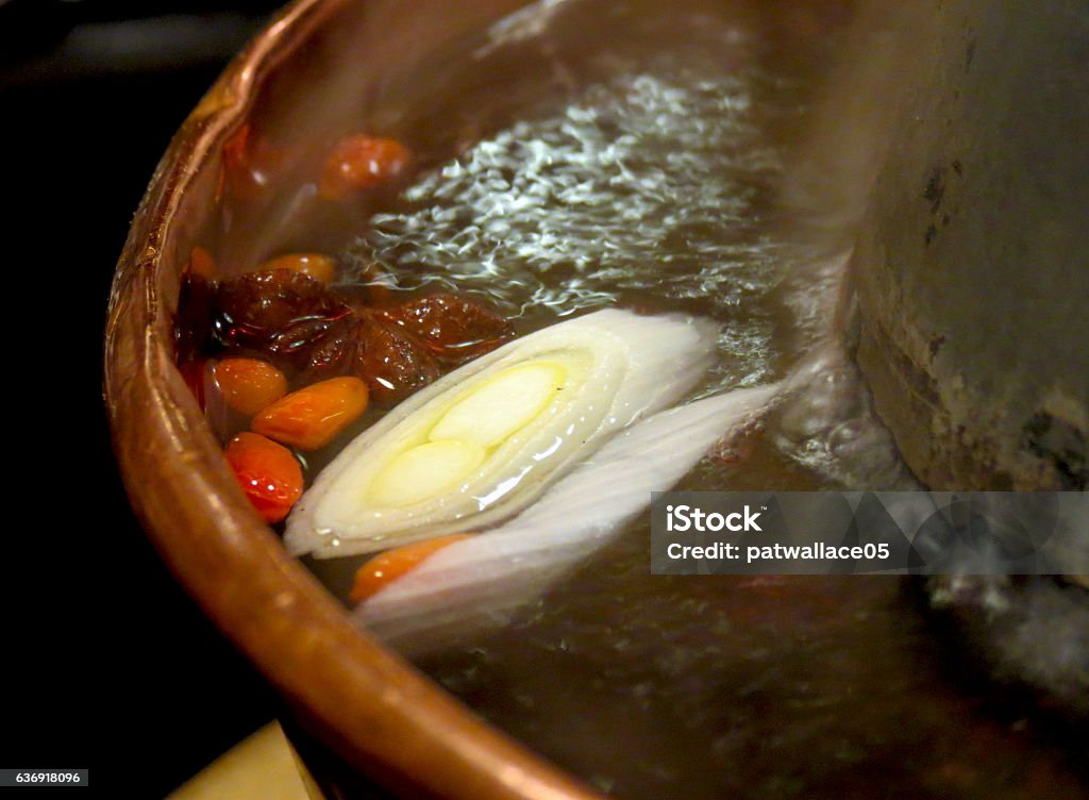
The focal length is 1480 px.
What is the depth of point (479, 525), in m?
0.17
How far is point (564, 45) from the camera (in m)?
0.25
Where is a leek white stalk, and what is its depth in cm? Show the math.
Position in the image: (498, 431)
Edge pixels: (285, 542), (710, 326)
Apparent size = √((710 - 285)² + (542 - 326)²) = 477 px
Actual size ≈ 5.7 cm
Depth = focal length · actual size / apparent size = 1480 · 5.7 / 477 = 17.7 cm
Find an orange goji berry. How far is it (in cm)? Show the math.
Position in the image: (397, 565)
Edge pixels: (349, 594), (466, 533)
Apparent size = √((466 - 349)² + (594 - 533)²) = 132 px
Actual size ≈ 1.5 cm
Depth = focal length · actual size / apparent size = 1480 · 1.5 / 132 = 16.8 cm
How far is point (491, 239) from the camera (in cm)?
21.2
